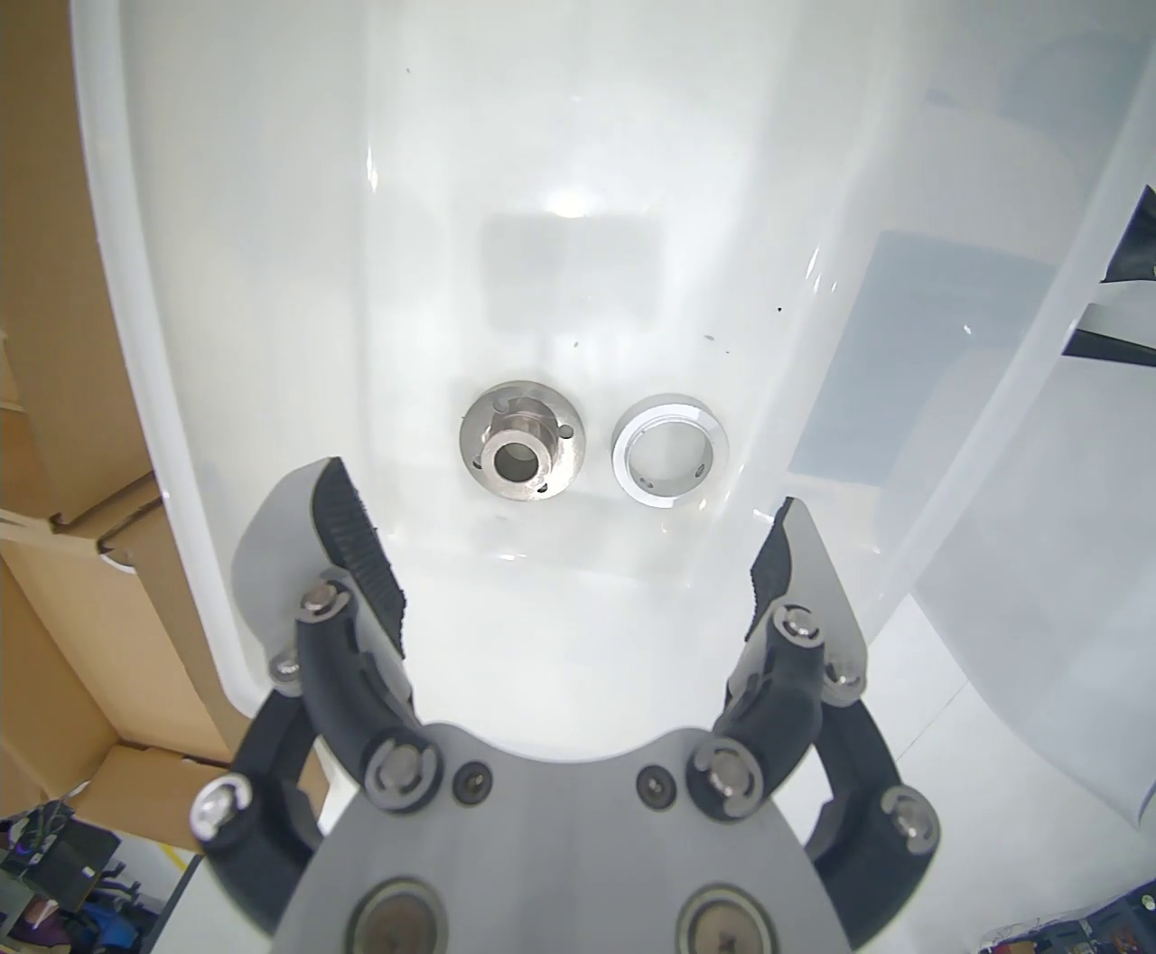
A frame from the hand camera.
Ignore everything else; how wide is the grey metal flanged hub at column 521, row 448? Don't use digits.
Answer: Five centimetres
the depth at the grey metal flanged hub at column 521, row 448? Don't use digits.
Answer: Eighteen centimetres
